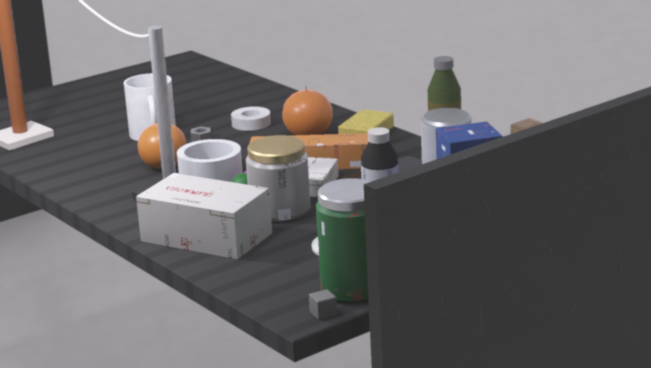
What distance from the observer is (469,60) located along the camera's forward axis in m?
5.403

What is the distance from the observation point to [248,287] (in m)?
1.913

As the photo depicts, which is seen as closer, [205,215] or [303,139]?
[205,215]

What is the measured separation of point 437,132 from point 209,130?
51.8 cm

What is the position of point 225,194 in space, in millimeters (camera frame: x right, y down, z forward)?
(-137, 14, 2029)

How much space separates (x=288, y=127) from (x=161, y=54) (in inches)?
14.21

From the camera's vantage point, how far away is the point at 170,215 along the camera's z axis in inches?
79.59

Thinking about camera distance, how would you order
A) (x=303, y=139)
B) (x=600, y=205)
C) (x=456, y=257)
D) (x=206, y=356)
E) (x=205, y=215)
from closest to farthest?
1. (x=456, y=257)
2. (x=600, y=205)
3. (x=205, y=215)
4. (x=303, y=139)
5. (x=206, y=356)

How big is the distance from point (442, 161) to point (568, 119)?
0.626 feet

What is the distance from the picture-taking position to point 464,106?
16.216 feet

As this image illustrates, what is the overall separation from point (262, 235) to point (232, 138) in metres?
0.422

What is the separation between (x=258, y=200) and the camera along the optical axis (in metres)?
2.020

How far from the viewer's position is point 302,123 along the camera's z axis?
7.811 feet

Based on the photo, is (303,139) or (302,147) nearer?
(302,147)

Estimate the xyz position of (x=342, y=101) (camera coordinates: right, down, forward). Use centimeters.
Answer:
(5.9, -28.2, 505.0)

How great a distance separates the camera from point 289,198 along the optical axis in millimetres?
2085

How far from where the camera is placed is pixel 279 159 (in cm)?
206.3
